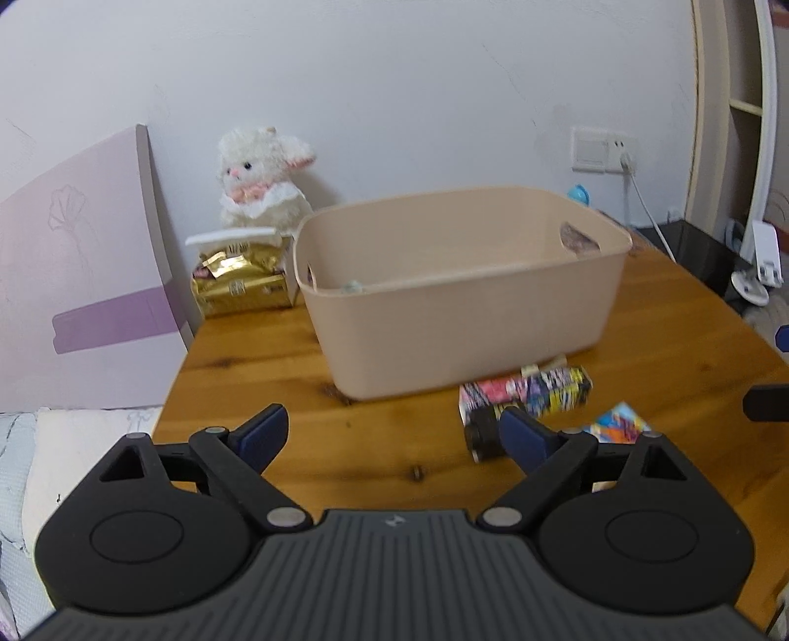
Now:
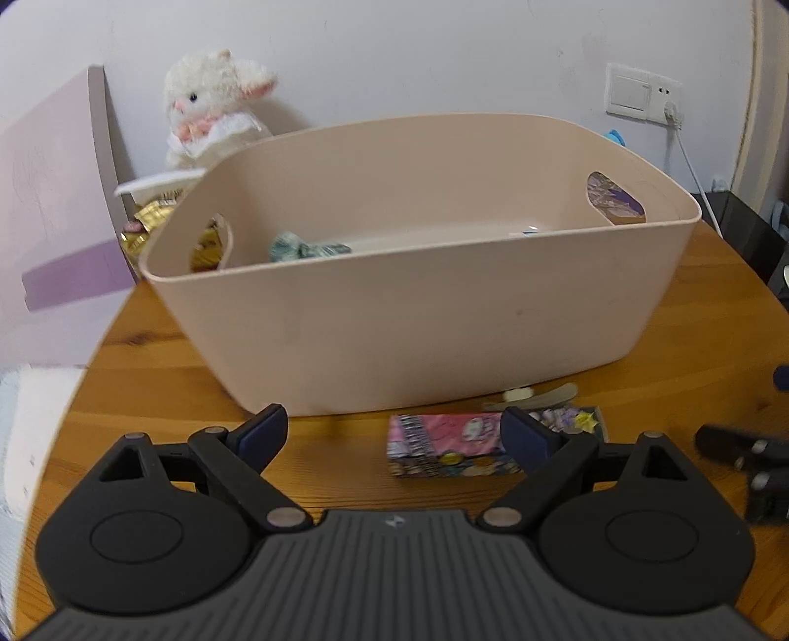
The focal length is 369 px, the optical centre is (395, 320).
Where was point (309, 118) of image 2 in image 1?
[337, 188]
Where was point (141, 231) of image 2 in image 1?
[209, 276]
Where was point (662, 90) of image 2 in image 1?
[618, 144]
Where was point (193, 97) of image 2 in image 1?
[247, 166]
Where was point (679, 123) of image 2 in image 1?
[633, 169]
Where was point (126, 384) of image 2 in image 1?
[222, 396]
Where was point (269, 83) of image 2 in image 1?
[311, 158]
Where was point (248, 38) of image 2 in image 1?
[284, 115]
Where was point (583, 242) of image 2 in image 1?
[559, 267]
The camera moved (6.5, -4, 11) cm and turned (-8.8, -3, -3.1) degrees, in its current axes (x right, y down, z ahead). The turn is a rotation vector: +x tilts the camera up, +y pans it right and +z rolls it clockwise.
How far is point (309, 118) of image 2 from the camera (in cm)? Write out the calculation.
In image 1: (337, 188)
Lens distortion: too large to triangulate
Depth ≈ 46.9 cm
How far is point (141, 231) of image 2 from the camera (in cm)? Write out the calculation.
In image 1: (209, 276)
Lens distortion: too large to triangulate
Depth ≈ 33.0 cm
